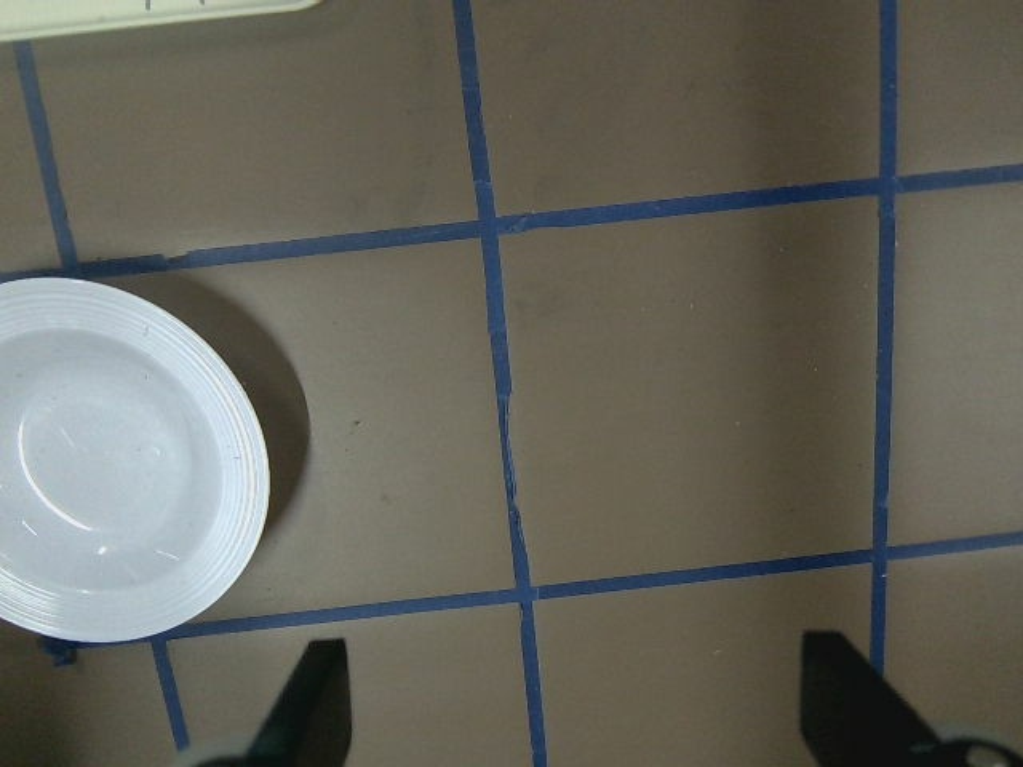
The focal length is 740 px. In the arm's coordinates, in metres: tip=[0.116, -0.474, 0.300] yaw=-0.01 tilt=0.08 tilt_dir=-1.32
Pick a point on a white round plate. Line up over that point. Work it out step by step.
White round plate: pixel (136, 470)
Going straight down, the gripper lands at: (525, 392)
Gap right in the image ≈ -0.239 m
Gap up in the image ≈ -0.041 m
Image right, in the arm's axes = (cos(yaw), sin(yaw)) = (cos(-0.01), sin(-0.01)) = (1.000, -0.010)
Image up, in the arm's axes = (-sin(yaw), cos(yaw)) = (0.010, 1.000)
Move = gap right × image right + gap up × image up = -0.239 × (1.000, -0.010) + (-0.041) × (0.010, 1.000) = (-0.239, -0.039) m
Goal = tip + move = (0.116, -0.474) + (-0.239, -0.039) = (-0.123, -0.513) m
Length of the move = √((-0.239)² + (-0.039)²) = 0.242 m
Already lined up (within 0.02 m)? 0.242 ≥ 0.02, so no
